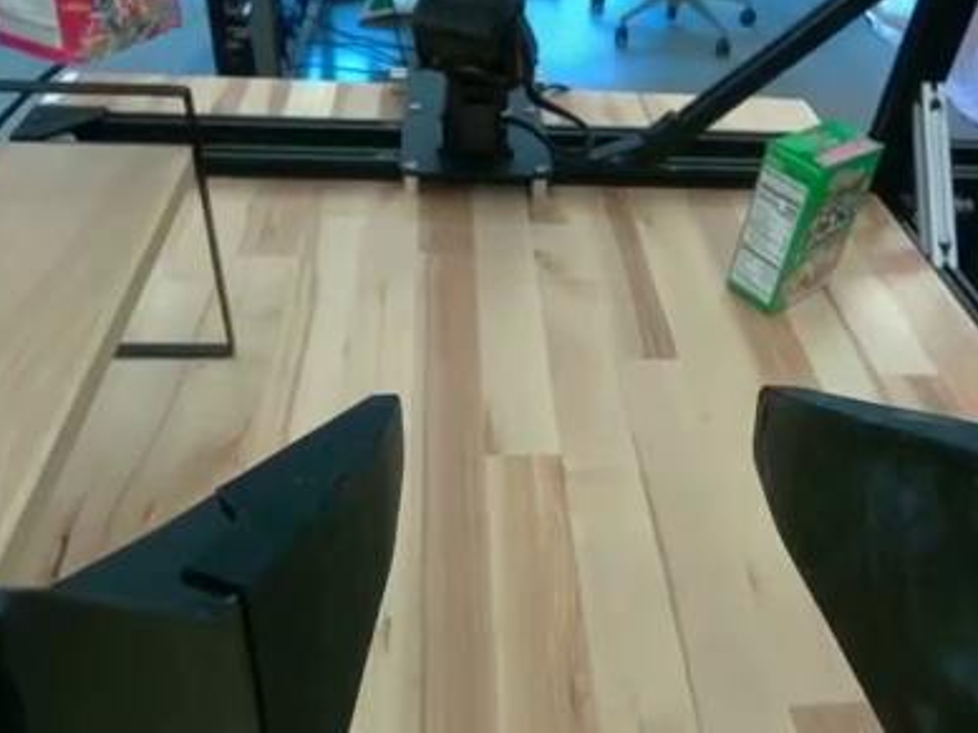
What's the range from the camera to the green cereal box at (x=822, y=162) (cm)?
52.4
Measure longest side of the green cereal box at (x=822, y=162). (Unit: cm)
13.6
